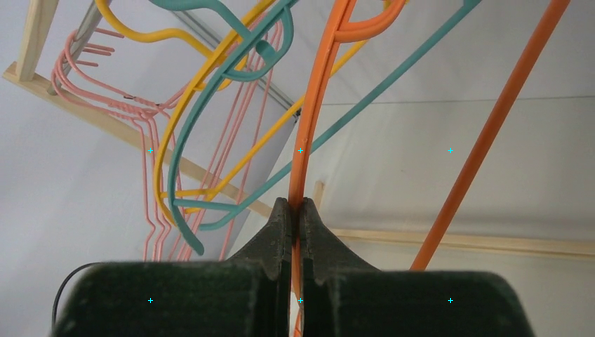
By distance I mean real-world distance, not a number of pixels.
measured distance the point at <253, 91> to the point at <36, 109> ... 0.553 m
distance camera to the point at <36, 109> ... 0.660 m
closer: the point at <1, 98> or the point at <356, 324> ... The point at <356, 324>
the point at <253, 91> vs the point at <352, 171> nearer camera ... The point at <352, 171>
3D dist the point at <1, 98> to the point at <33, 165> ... 0.147 m
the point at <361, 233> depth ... 0.630 m
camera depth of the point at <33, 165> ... 0.669 m
